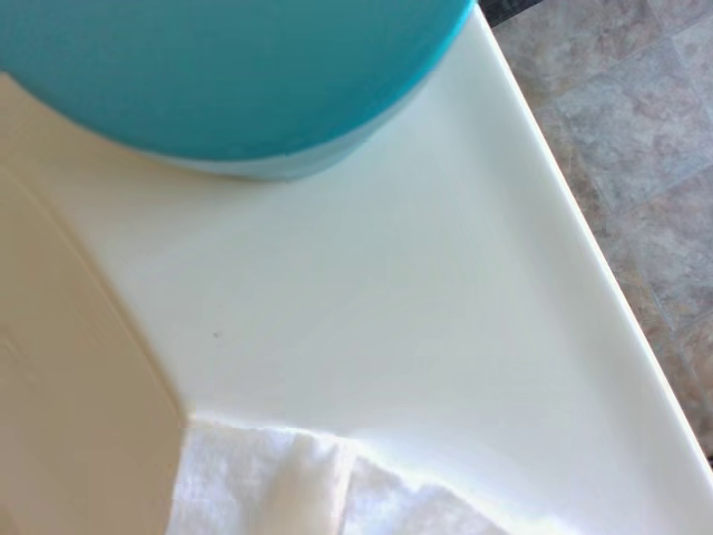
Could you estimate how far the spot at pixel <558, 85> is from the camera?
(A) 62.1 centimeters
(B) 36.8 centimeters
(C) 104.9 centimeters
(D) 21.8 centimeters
C
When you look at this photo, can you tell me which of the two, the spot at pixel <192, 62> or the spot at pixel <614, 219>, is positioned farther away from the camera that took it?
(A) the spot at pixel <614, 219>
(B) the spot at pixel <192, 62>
A
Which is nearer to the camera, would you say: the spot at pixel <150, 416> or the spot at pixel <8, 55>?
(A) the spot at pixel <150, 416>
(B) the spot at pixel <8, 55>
B
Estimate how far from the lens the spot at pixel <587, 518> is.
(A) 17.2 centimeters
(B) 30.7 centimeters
A
